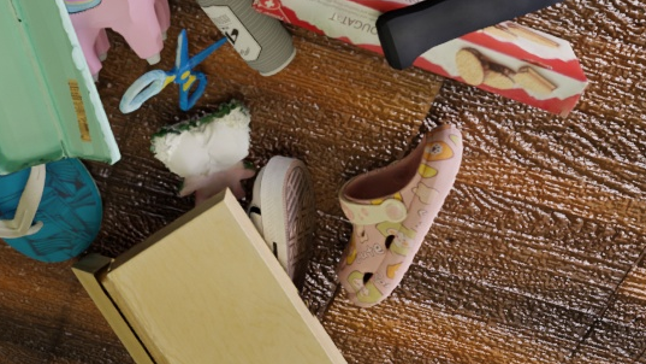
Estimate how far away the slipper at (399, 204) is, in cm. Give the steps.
Edges: (452, 124), (355, 305)
Physical span across the line of sight ≈ 18.4 cm
Apparent span = sqrt((452 - 355)^2 + (305 - 124)^2) = 205 px
Focal length ≈ 1100 px
Depth = focal length * physical span / apparent span = 1100 * 18.4 / 205 = 98.7 cm
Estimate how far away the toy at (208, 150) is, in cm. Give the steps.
Edges: (151, 150), (249, 150)
Physical span across the line of sight ≈ 8.9 cm
Apparent span = 249 - 151 = 98 px
Depth = focal length * physical span / apparent span = 1100 * 8.9 / 98 = 99.9 cm
